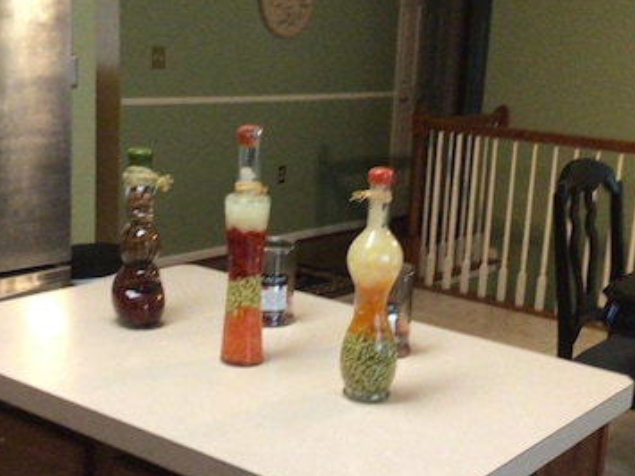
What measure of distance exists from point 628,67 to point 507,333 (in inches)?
75.8

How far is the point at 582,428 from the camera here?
1293mm

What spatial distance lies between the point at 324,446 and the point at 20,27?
1686 millimetres

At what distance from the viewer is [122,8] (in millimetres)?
4930

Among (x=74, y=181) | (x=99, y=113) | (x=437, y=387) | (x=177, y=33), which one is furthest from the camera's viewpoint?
(x=177, y=33)

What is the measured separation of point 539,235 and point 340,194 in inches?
57.1

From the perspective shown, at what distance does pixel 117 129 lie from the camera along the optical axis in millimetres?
4642

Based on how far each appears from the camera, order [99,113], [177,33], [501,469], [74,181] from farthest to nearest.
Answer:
[177,33] → [99,113] → [74,181] → [501,469]

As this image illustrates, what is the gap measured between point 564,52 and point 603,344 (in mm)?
3126

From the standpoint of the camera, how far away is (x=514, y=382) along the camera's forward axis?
1411 millimetres

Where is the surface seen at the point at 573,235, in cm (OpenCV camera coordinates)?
(78, -1, 291)

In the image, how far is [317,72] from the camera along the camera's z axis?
6.21 m

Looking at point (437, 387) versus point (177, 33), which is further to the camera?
point (177, 33)

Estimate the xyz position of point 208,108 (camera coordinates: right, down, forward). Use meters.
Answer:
(-0.63, -0.75, 5.52)

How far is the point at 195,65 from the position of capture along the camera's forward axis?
5400 mm

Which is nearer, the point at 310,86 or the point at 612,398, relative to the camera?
the point at 612,398

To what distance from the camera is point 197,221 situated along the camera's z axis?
5584mm

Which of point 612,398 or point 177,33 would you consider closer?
point 612,398

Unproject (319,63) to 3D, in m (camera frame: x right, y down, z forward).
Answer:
(0.01, -1.14, 6.21)

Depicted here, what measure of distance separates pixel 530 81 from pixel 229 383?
4892 millimetres

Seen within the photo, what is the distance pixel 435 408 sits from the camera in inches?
50.5

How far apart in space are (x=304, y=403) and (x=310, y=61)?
5059 millimetres

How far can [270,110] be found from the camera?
5924 millimetres
